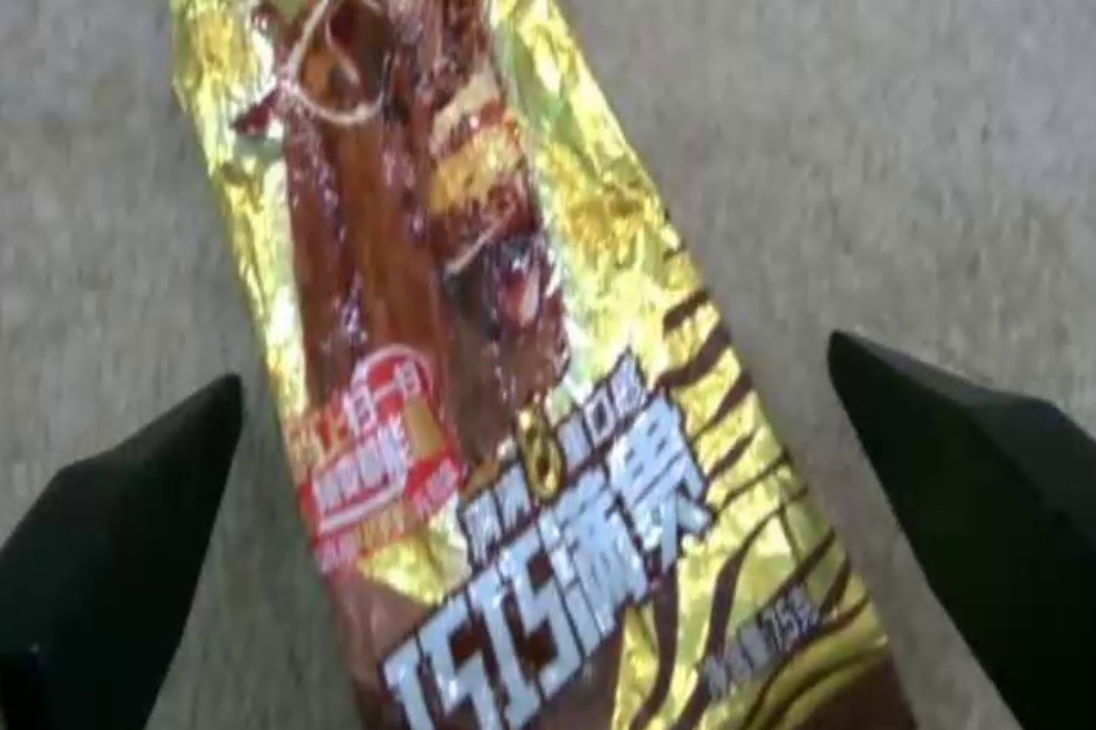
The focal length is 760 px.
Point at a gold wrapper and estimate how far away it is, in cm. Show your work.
Position in the image: (479, 361)
Endpoints: (269, 365), (665, 210)
Apparent span = √((665 − 269)² + (365 − 210)²) = 425 px
Real span ≈ 6.8 cm
Depth = focal length × real span ÷ apparent span = 760 × 6.8 ÷ 425 = 12.2 cm
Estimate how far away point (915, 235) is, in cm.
14.2
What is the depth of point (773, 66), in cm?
15.4
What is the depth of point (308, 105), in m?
0.133
